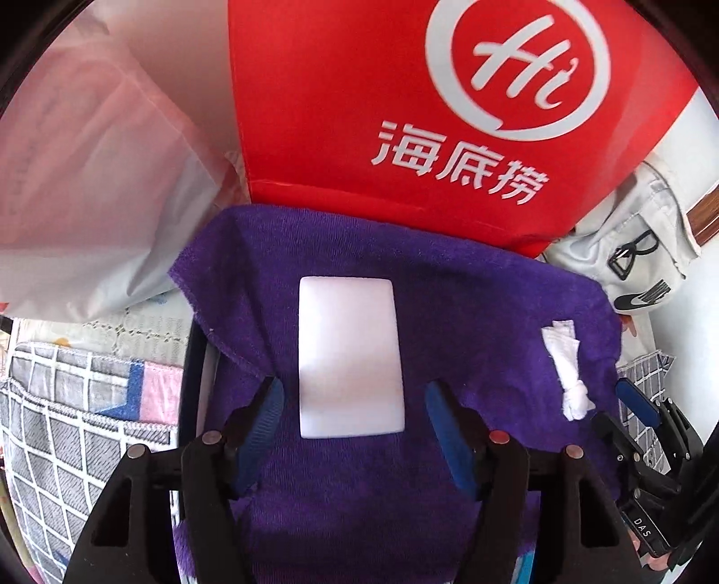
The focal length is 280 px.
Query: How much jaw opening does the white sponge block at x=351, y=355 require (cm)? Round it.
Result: ~5 cm
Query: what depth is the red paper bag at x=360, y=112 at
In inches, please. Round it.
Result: ~4 in
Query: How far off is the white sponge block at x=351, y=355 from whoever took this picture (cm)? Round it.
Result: ~13 cm
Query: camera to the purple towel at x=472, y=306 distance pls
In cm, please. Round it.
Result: ~18 cm
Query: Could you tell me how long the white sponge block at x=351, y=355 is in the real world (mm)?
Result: ~79 mm
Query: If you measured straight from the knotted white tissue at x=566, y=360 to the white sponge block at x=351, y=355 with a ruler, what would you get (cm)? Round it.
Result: ~19 cm
